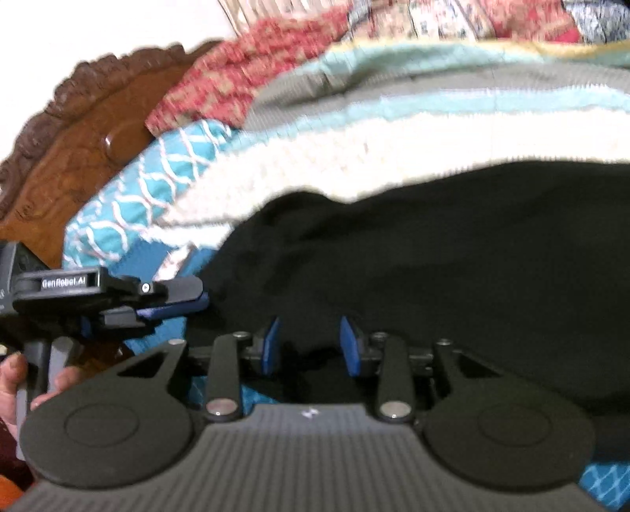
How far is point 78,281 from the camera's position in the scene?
15.0 cm

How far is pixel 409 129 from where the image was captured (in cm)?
40.1

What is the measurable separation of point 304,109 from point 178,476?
31.68 inches

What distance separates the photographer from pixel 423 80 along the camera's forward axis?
0.496 meters

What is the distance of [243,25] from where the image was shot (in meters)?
1.182

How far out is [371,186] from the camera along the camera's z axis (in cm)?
34.2

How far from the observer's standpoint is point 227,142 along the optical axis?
0.812 metres

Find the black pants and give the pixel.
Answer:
(414, 259)

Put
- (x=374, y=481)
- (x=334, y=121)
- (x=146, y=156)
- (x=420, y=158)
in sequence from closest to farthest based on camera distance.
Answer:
(x=374, y=481), (x=420, y=158), (x=334, y=121), (x=146, y=156)

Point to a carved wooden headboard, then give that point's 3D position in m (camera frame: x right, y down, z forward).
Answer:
(86, 138), at (-0.756, -0.391, 0.706)

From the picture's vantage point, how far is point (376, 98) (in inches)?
21.13

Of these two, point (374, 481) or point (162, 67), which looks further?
point (162, 67)

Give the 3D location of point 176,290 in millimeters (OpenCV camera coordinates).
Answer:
(-112, 29, 221)

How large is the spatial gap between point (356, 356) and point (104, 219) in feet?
2.380

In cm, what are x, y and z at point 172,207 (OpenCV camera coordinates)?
(-35.0, -11.8, 66.7)

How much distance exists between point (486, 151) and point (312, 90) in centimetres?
56.1

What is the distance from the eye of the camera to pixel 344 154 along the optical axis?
427 mm

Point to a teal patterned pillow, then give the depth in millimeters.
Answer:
[145, 189], 654 millimeters

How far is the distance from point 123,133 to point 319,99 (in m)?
0.690
